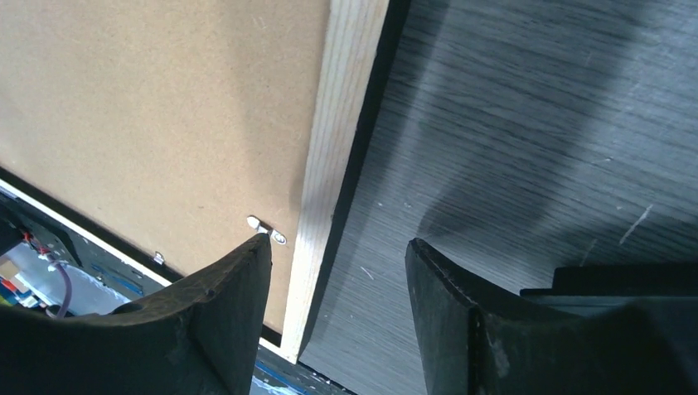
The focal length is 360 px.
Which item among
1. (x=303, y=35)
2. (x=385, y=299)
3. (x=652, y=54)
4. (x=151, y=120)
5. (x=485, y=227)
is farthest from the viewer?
(x=385, y=299)

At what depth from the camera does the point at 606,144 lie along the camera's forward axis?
0.321 ft

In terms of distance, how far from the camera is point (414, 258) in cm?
12.8

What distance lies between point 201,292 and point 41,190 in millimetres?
322

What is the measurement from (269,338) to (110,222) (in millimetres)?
156

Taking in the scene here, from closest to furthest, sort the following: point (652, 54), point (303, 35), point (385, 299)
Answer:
point (652, 54), point (303, 35), point (385, 299)

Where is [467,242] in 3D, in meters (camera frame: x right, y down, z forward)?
(0.047, 0.018, 0.142)

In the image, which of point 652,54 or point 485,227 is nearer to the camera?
point 652,54

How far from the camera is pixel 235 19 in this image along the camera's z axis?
113 millimetres

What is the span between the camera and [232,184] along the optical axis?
6.69 inches

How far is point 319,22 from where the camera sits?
0.335 feet

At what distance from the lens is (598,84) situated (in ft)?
0.295

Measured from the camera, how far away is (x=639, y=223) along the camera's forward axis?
107 mm

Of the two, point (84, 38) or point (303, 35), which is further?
point (84, 38)

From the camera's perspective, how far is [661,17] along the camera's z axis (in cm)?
7.8

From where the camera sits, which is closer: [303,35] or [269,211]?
[303,35]

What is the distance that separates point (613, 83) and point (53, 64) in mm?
229

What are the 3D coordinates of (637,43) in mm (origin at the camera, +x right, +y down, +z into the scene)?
(65, -35, 82)

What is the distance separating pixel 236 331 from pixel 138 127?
12.8 cm

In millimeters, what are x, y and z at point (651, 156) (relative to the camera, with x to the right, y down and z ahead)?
(80, -11, 95)

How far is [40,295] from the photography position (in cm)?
81.0

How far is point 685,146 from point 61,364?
0.133 metres

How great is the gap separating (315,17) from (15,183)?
356mm
